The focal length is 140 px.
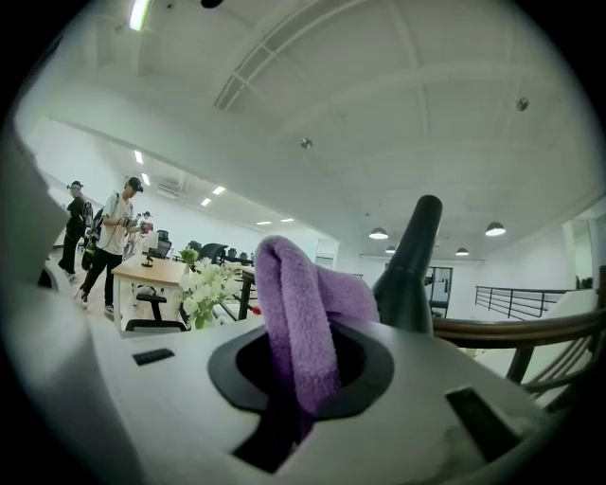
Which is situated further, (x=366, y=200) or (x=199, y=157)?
(x=366, y=200)

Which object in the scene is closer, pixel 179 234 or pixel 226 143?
pixel 226 143

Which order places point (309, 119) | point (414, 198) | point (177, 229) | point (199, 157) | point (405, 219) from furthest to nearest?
point (177, 229)
point (405, 219)
point (414, 198)
point (309, 119)
point (199, 157)

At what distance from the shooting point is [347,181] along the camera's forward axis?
10.639 ft

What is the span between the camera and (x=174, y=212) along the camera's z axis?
188.35 inches

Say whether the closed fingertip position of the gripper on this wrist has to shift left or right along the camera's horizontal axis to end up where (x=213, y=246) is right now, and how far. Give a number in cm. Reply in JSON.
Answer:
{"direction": "left", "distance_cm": 60.6}

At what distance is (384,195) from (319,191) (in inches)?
67.94

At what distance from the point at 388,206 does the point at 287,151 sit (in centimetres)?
309.2

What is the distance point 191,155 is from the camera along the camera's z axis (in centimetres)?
170.8

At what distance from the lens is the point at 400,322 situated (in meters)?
0.113

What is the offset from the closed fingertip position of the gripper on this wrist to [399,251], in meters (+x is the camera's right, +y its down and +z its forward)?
(0.120, -0.039, 0.046)

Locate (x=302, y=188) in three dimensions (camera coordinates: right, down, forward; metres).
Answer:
(-0.038, -1.195, 3.242)

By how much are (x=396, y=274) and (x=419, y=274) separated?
0.026 m

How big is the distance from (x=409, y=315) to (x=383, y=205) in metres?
4.306

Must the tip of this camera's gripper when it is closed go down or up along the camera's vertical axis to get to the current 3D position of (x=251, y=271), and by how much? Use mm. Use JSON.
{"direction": "down", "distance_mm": 163}

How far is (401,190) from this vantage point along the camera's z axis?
10.062 ft

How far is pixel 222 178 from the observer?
85.22 inches

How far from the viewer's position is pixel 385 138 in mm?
2075

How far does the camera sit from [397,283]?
12.5cm

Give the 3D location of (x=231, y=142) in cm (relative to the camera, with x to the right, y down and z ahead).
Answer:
(-128.4, -172.3, 208.7)

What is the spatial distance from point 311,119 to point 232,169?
5.367 ft

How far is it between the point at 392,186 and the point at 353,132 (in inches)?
65.05

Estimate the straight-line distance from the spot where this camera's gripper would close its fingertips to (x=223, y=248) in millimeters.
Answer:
928

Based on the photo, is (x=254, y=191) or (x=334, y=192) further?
(x=334, y=192)

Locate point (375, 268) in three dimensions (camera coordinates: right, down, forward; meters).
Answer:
(3.233, 1.299, 6.042)

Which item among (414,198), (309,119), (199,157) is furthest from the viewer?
(414,198)

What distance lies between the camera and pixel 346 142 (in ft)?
7.737
